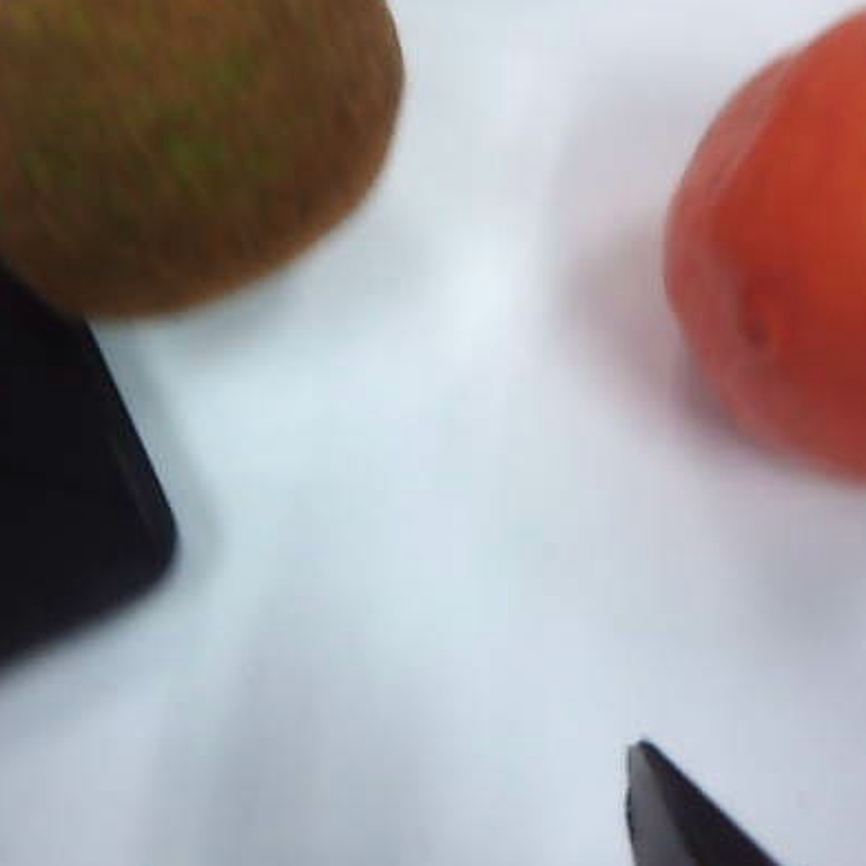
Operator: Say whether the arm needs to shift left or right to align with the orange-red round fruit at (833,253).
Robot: right
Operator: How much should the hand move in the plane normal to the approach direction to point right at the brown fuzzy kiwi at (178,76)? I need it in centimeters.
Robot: left: 0.9 cm, up: 4.5 cm
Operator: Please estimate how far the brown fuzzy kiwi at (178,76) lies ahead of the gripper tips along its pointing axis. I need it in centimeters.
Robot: 6.7 cm
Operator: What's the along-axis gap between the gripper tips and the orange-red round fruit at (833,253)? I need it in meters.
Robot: 0.061 m
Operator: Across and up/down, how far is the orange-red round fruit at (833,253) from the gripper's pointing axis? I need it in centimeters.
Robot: right: 7.7 cm, up: 2.4 cm
